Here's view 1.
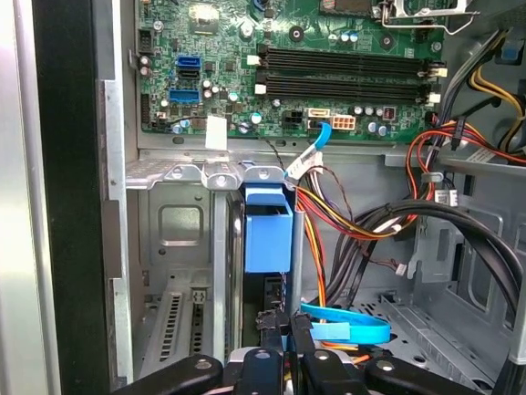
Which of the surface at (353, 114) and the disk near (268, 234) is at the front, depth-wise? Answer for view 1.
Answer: The disk near (268, 234) is closest.
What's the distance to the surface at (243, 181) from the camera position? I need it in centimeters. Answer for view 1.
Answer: 15.9 cm.
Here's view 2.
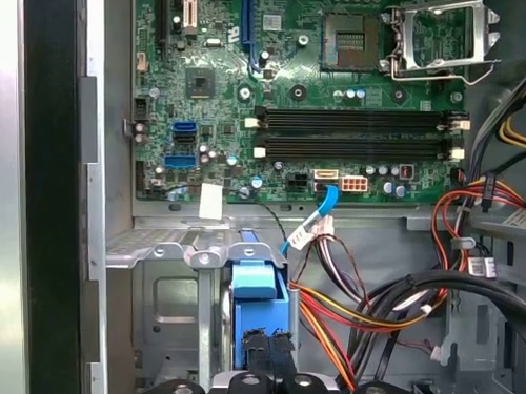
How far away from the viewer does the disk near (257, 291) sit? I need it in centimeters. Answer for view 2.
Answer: 15.7 cm from the camera.
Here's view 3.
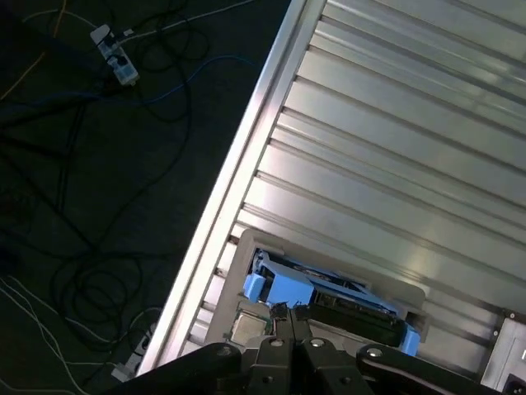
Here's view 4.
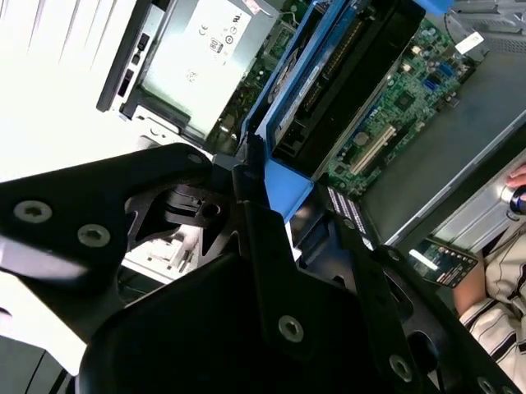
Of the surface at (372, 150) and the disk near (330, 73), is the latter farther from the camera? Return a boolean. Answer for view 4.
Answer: false
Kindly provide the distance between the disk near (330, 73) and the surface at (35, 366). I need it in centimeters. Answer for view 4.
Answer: Looks like 131.1 cm.
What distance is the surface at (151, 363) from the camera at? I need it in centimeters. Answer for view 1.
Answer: Its depth is about 21.5 cm.
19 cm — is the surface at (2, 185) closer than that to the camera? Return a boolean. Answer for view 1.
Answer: false
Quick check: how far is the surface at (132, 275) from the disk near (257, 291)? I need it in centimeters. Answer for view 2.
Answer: That's roughly 19.0 cm.
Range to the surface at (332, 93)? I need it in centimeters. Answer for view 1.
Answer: 29.6 cm, roughly.
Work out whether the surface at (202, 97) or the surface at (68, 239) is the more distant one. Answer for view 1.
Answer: The surface at (202, 97) sits farther back.
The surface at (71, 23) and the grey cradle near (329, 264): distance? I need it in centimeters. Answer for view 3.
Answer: I get 135.4 cm.
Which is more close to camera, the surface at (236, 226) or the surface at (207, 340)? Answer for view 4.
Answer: The surface at (207, 340) is nearer the lens.
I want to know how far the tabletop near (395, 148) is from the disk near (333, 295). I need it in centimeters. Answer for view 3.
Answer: It's about 22.8 cm.
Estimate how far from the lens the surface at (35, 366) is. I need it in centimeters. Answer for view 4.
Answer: It's roughly 103.0 cm from the lens.
